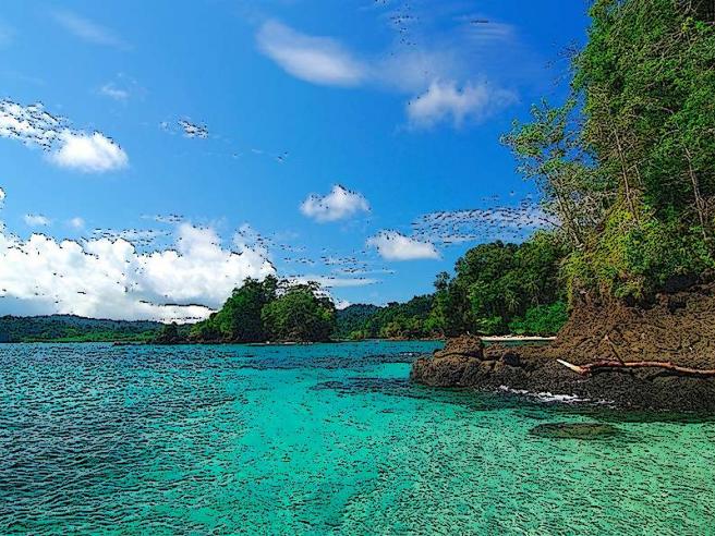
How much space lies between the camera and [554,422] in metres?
14.9

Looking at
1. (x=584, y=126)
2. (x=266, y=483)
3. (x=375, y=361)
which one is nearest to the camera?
(x=266, y=483)

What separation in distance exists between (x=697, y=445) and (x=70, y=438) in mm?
16892

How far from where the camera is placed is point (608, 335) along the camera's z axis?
977 inches

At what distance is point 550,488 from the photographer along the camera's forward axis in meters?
8.97

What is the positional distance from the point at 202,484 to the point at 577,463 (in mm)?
7776

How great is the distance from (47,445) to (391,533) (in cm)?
1134

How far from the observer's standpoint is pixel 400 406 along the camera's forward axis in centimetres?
1882

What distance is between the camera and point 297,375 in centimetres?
3446

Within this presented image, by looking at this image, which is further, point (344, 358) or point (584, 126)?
point (344, 358)

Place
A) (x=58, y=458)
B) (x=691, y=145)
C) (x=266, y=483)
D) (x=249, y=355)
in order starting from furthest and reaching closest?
(x=249, y=355), (x=691, y=145), (x=58, y=458), (x=266, y=483)

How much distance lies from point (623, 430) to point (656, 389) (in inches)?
200

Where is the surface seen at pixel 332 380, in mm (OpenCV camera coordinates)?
(-1530, 6922, 29901)

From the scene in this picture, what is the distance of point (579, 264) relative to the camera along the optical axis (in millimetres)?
29898

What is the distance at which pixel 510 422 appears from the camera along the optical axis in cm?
1507

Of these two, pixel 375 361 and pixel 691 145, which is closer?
pixel 691 145

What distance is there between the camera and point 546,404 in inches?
713

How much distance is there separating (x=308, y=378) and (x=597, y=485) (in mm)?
24335

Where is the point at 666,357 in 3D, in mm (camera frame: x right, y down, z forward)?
(13079, 3820, 21180)

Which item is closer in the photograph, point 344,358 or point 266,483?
point 266,483

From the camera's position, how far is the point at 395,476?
10015mm

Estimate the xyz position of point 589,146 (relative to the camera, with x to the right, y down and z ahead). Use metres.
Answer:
(13.49, -7.09, 29.01)

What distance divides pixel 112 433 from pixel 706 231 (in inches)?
1011
